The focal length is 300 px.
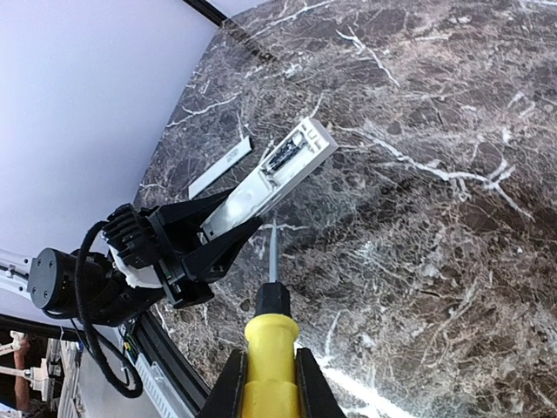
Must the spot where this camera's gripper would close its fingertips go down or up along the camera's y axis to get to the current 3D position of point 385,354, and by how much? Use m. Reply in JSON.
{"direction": "down", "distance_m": 0.070}

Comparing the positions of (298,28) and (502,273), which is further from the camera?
(298,28)

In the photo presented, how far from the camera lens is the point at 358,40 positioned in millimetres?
350

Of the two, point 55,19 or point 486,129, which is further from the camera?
point 55,19

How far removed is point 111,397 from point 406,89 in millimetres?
771

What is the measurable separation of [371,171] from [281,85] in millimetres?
226

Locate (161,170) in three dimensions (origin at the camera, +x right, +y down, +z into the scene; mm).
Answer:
(-242, -88, 631)

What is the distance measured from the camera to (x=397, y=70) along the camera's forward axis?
0.296 m

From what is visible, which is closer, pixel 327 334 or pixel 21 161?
pixel 327 334

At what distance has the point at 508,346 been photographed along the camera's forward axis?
15.4 cm

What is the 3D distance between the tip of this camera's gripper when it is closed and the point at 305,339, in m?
0.199

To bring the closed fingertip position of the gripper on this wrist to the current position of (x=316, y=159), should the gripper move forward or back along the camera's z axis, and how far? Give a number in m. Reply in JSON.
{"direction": "forward", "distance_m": 0.126}

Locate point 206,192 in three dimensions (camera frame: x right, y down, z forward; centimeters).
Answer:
(-10.2, -2.9, 47.2)

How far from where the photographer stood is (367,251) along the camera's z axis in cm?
26.2

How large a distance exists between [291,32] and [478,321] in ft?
1.651

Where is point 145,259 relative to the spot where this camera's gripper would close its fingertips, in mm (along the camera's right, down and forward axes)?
(-90, -16, 107)

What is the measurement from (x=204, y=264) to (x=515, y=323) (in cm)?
25.4

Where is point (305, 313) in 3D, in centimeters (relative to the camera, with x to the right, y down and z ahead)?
(3.6, 10.3, 28.5)

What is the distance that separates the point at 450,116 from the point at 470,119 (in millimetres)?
21

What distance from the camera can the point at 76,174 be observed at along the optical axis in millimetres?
625

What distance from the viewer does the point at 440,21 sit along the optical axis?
0.268m

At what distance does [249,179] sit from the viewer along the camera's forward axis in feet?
0.818

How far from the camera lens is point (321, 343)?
262 mm

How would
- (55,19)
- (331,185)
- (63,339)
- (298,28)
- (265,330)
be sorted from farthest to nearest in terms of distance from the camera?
(63,339) > (55,19) > (298,28) > (331,185) > (265,330)

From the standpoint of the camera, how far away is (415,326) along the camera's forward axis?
21.1 cm

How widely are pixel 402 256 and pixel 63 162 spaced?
2.388 ft

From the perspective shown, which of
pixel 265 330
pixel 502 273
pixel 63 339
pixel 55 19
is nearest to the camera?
pixel 265 330
